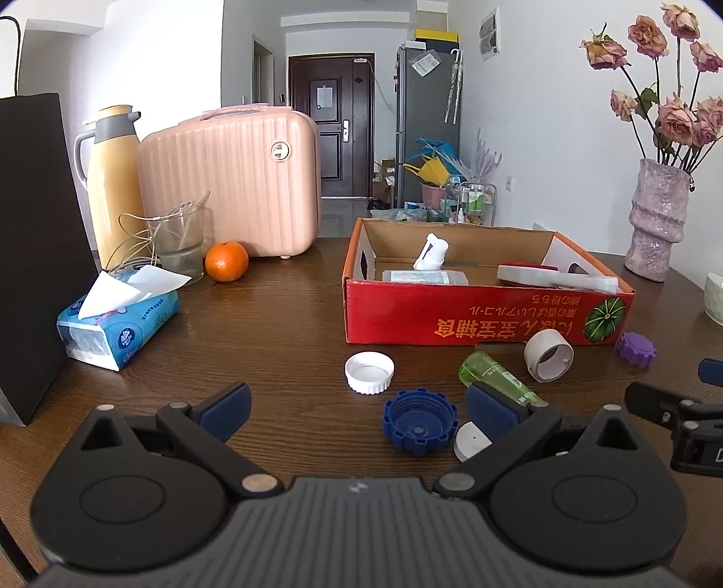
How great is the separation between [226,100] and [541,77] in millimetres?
2329

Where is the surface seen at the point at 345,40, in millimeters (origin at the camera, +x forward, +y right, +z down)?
(3565, -188, -3513)

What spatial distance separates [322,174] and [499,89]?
321.5 cm

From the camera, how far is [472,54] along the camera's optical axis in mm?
2039

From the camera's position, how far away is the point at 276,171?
460 mm

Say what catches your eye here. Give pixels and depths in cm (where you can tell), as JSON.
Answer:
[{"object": "blue cap", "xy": [417, 419], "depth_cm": 24.3}, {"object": "glass", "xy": [179, 241]}, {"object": "white cap", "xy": [368, 371], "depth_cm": 28.3}, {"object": "tissue pack", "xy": [115, 324], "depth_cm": 27.5}, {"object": "pink case", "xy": [235, 180], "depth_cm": 46.0}, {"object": "green spray bottle", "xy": [497, 377]}]

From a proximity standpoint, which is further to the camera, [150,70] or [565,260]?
[150,70]

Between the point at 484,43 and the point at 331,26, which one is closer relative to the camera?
the point at 484,43

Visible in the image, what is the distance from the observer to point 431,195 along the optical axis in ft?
8.578

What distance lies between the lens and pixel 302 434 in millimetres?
236

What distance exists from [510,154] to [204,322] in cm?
190.8

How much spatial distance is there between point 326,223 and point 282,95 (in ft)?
6.558

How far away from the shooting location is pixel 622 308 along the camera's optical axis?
0.295m

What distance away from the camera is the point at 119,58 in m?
1.847

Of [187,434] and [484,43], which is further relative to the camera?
[484,43]

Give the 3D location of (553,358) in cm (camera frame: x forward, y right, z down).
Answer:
(28.3, 18.5, 5.5)

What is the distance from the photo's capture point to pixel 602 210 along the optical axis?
3.060 feet

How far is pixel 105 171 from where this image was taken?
0.443 meters
